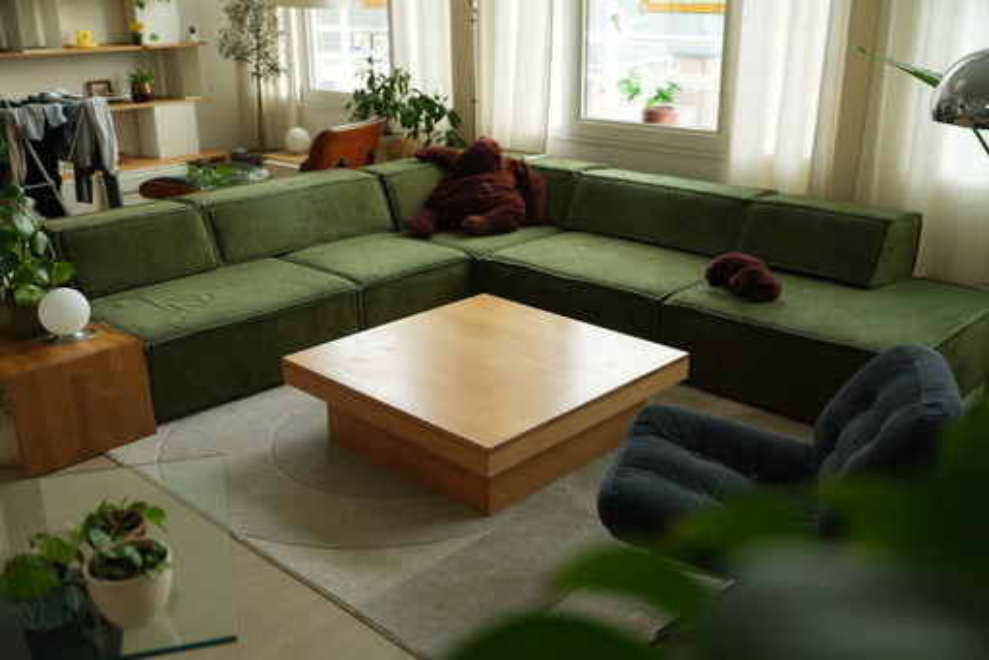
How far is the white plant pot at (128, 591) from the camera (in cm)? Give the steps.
Opposite edges: (128, 538), (128, 631)
Physical size: about 16.9 cm
Apparent size = 631 - 538 = 93 px
Focal length: about 950 px
Depth = focal length * physical size / apparent size = 950 * 16.9 / 93 = 172.6 cm
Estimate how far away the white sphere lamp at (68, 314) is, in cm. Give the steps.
Opposite edges: (36, 313), (91, 313)
Physical size: about 17.6 cm
Apparent size = 91 - 36 = 55 px
Depth = focal length * physical size / apparent size = 950 * 17.6 / 55 = 304.0 cm
